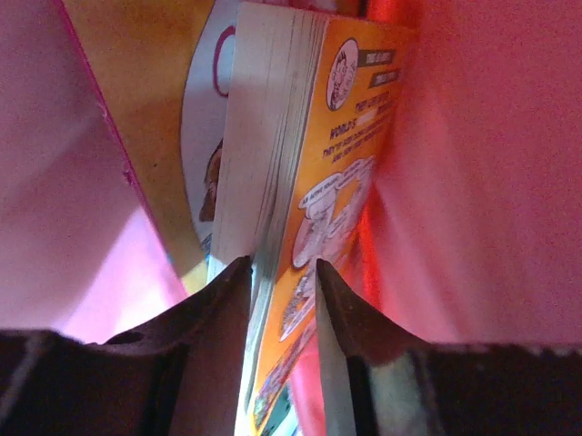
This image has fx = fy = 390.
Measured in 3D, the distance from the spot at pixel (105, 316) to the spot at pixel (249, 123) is six inches.
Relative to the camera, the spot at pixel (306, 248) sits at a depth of seven inches.
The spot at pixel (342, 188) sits seven inches from the camera.
